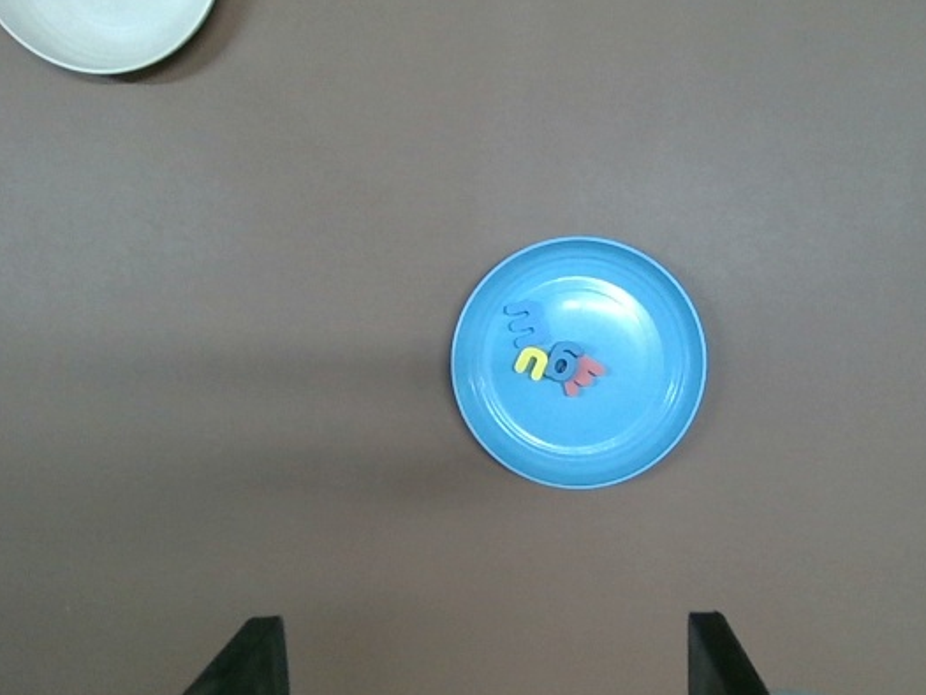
**The sky blue plate @ (597, 328) is how far from the camera, in centimeters? Leave out the unit.**
54.4

**Planning a pinch grasp: is the sky blue plate @ (597, 328) narrower than the 10 cm finger gap? Reply YES or NO.**
NO

